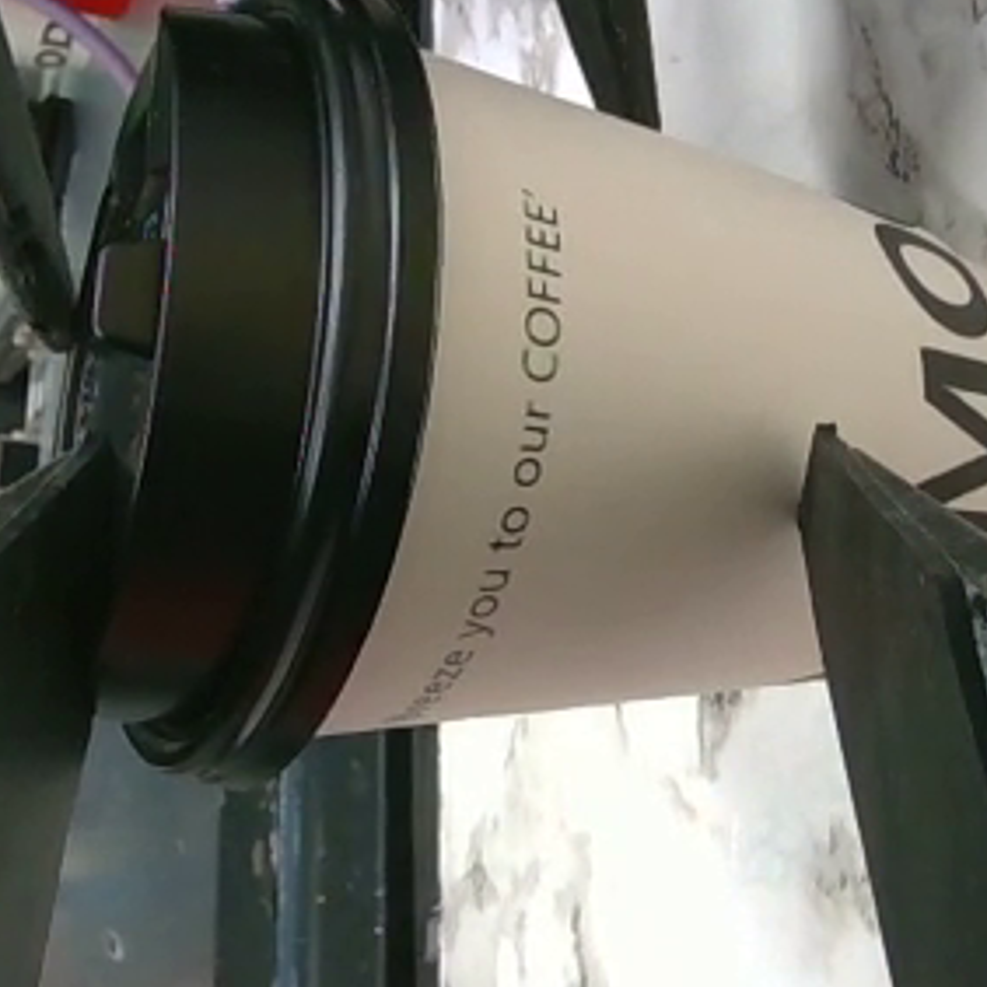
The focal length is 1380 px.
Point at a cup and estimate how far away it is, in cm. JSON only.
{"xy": [463, 365], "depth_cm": 13.0}
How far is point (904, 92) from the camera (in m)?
0.222
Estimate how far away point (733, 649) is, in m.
0.161
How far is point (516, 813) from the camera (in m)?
0.295
